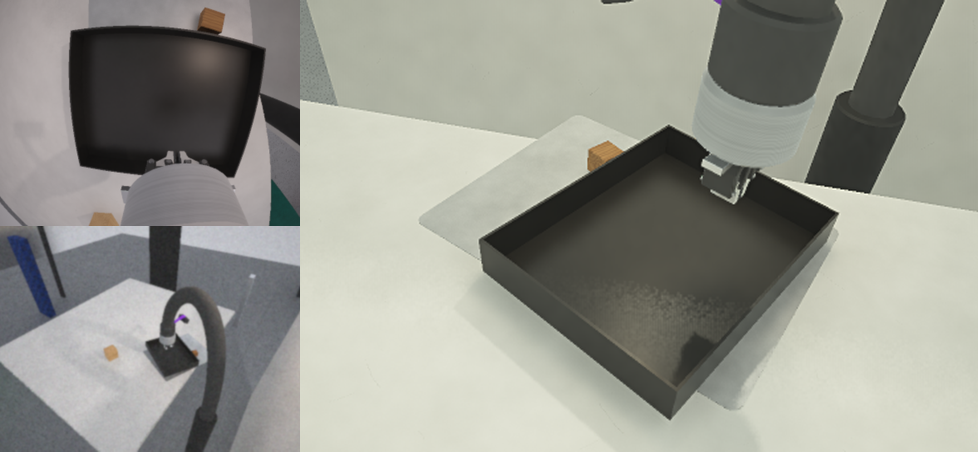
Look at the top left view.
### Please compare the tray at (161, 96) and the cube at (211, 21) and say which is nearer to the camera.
cube

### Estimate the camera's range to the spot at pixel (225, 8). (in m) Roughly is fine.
0.17

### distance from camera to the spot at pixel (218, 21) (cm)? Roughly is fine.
16

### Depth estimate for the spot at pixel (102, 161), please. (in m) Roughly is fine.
0.24

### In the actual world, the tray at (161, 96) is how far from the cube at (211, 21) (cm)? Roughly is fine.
12

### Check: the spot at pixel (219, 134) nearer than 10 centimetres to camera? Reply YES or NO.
NO

